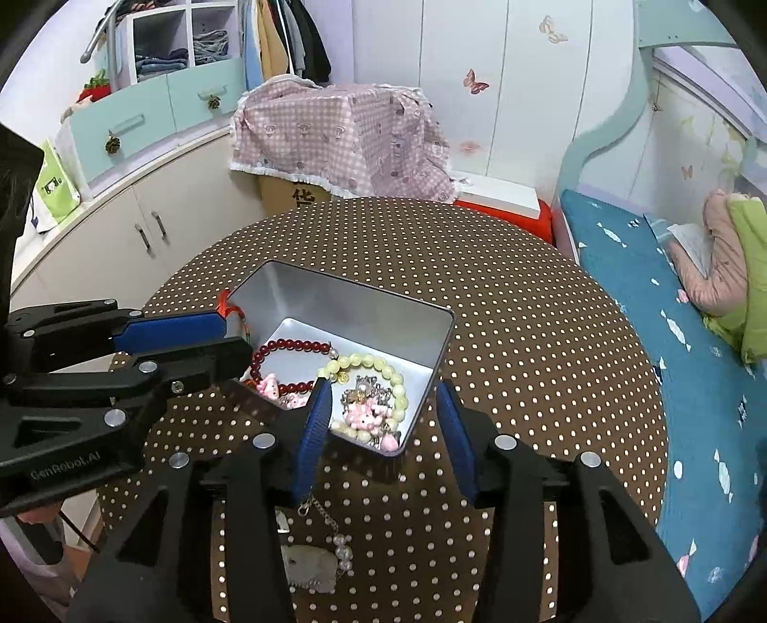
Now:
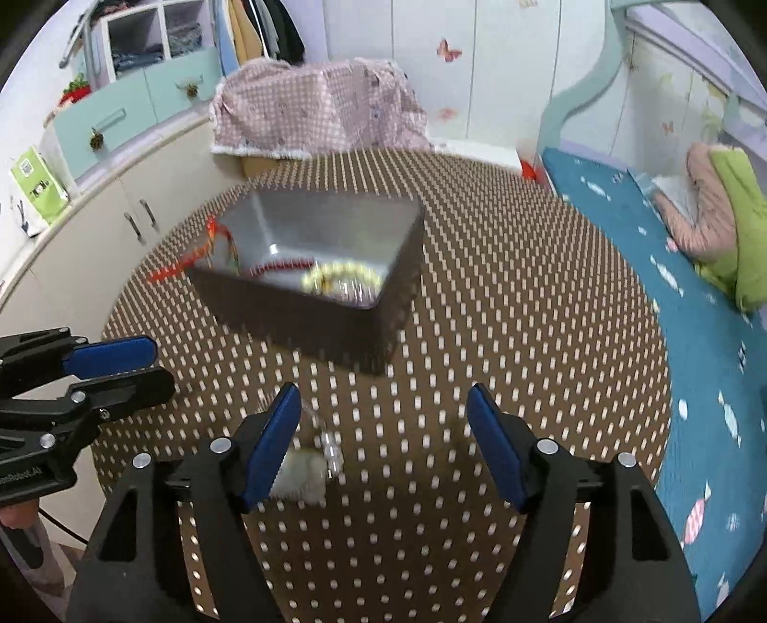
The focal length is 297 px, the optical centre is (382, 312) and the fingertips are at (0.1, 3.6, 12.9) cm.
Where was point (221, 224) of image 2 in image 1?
[233, 303]
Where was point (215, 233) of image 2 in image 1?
[228, 311]
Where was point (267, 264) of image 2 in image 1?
[280, 341]
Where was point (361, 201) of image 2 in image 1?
[388, 296]
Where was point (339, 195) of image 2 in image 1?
[363, 283]
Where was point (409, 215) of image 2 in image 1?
[441, 325]
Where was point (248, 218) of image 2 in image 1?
[261, 287]
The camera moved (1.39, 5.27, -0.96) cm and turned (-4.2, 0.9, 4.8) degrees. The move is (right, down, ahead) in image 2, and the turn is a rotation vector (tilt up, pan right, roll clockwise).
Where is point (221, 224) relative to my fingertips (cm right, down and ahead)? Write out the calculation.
In image 1: (233, 303)
Lens distortion: too large to triangulate
Estimated depth: about 19.1 cm
Right of the camera: about -12.1 cm
Down from the camera: about -6.5 cm
From the fingertips = (right, down, depth) - fingertips = (-12.1, -6.5, 19.1) - (0.1, 3.6, 12.9) = (-12.2, -10.1, 6.2) cm
Is that point where the fingertips would close? no
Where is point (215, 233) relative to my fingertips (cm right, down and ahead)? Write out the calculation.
In image 1: (228, 311)
Lens distortion: too large to triangulate
Estimated depth: about 18.7 cm
Right of the camera: about -12.2 cm
Down from the camera: about -5.8 cm
From the fingertips = (right, down, depth) - fingertips = (-12.2, -5.8, 18.7) - (0.1, 3.6, 12.9) = (-12.3, -9.4, 5.8) cm
Is that point where the fingertips would close? no
